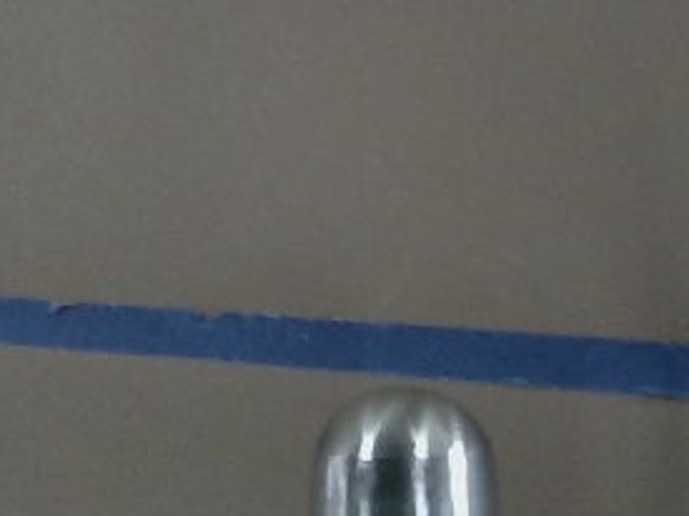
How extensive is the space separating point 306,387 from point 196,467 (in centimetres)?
2.6

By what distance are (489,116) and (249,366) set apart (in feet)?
0.221

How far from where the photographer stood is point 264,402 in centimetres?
22.5

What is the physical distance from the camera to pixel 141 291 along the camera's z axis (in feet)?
0.776

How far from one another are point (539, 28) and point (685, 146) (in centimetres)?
3.6

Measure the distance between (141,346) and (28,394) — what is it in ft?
0.084

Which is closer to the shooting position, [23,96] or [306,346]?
[306,346]

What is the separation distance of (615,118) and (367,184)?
0.161 feet

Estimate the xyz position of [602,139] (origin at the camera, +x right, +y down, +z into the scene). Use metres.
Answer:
(0.049, -0.022, 0.219)

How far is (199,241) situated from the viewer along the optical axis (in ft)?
0.773

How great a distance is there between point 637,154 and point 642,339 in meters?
0.034

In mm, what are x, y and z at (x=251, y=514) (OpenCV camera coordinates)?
(-17, 47, 221)

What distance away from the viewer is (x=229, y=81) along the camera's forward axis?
0.241 metres

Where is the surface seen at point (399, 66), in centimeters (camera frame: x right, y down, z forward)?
(1.1, -3.9, 23.3)

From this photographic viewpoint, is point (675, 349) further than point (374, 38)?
No

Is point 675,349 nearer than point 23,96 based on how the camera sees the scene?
Yes

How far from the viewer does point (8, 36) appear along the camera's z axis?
258 mm

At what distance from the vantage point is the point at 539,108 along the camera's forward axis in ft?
0.733

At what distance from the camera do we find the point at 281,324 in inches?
8.96

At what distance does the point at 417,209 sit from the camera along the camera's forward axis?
22.5cm

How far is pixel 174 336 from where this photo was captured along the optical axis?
23.3 cm
